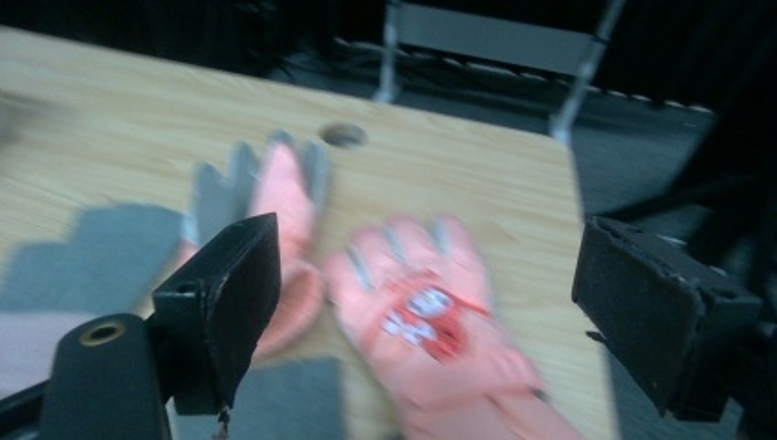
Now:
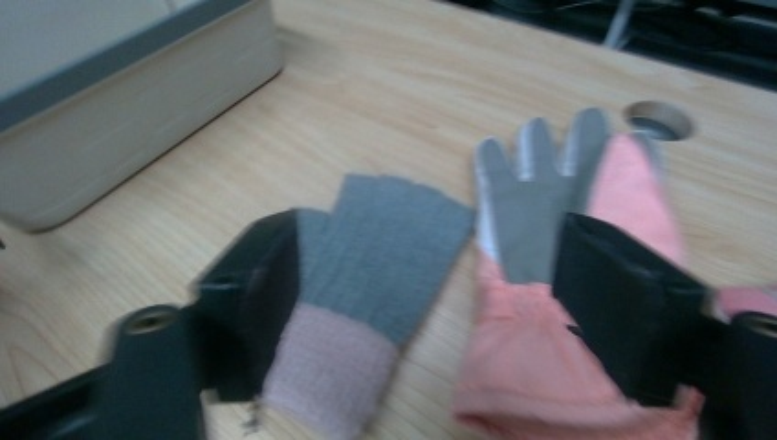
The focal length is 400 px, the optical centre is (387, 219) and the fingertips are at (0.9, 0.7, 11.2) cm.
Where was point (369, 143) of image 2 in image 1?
[108, 184]
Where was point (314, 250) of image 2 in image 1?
[46, 274]
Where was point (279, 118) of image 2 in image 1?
[13, 175]
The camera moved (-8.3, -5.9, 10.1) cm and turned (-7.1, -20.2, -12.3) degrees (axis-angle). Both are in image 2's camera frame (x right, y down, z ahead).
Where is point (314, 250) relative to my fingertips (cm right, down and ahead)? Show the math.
In image 1: (46, 274)
Lens distortion: small
With the camera's turn undone = (46, 274) rotated by (7.1, 20.2, 12.3) degrees = (240, 172)
Disparity in y = 172 - 250 = -78 px
Pixels from centre = 172 - 219 = -47 px
Depth = (focal length * move down - pixels from centre * move ahead) / disparity = (400 * (-5.9) - (-47) * 10.1) / (-78) = (-2360 - (-474.7)) / (-78) = -1885.3 / (-78) = 24.2 cm
Right of the camera = (x - centre x) * depth / focal length = (314 - 387) * 24.2 / 400 = -4.4 cm
Down from the camera = (y - centre y) * depth / focal length = (250 - 219) * 24.2 / 400 = 1.9 cm
From the fingertips = (right, down, depth) - fingertips = (-4.4, 1.9, 24.2) - (0.9, 0.7, 11.2) = (-5.3, 1.2, 13.0) cm
Between the fingers? no
